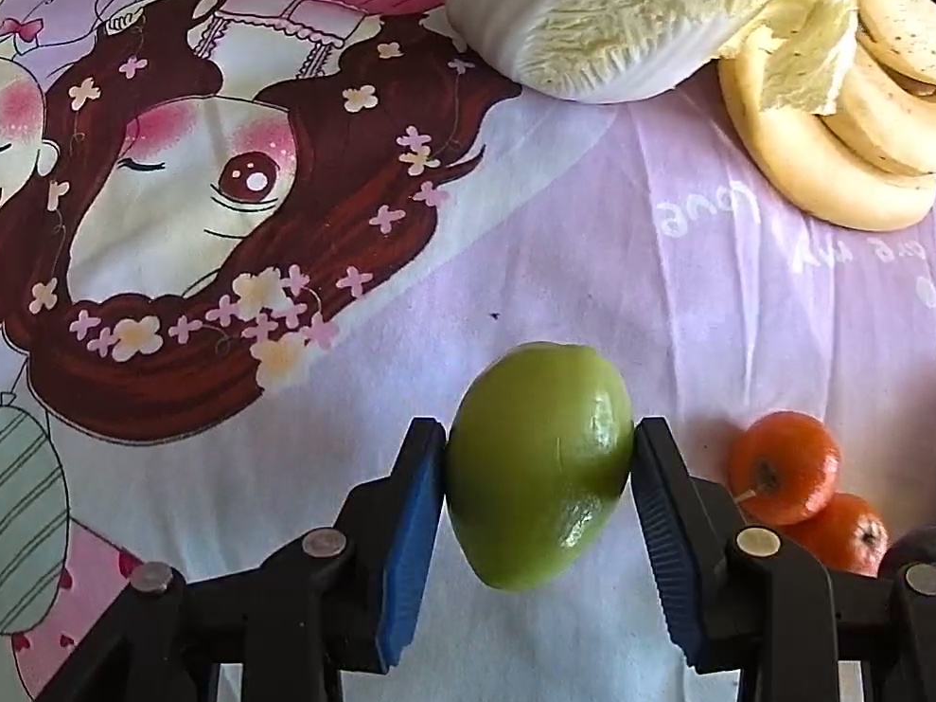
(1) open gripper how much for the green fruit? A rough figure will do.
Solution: Around 4 cm.
